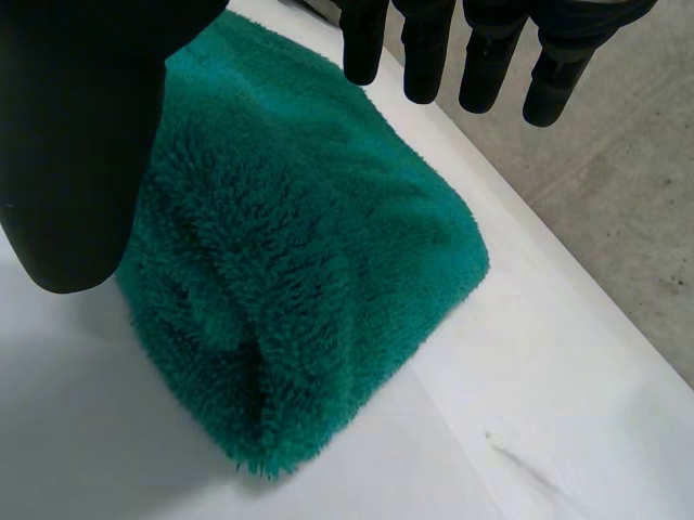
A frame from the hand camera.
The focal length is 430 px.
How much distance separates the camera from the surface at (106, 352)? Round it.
approximately 12 cm

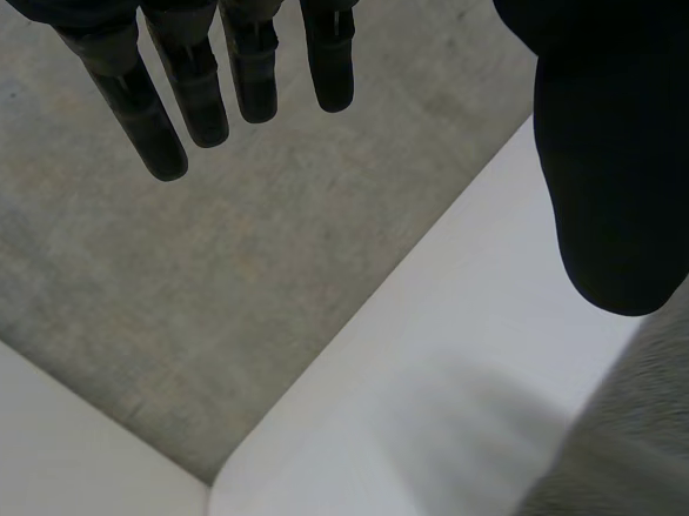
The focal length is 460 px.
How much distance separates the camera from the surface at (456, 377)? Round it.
approximately 34 cm

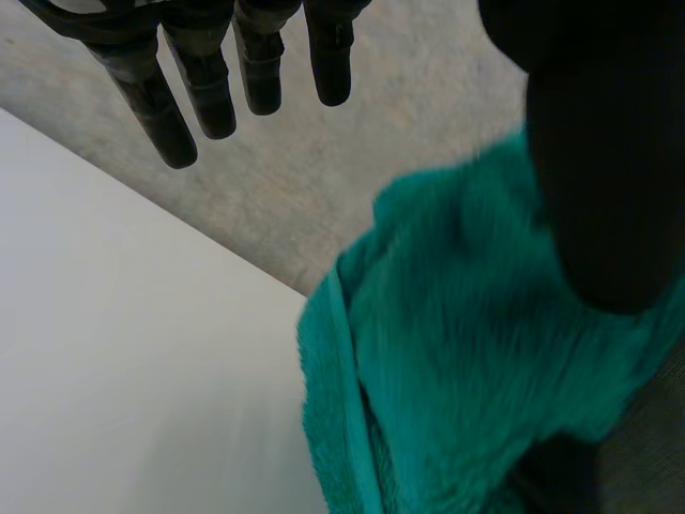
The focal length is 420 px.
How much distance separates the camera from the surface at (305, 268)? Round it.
approximately 55 cm

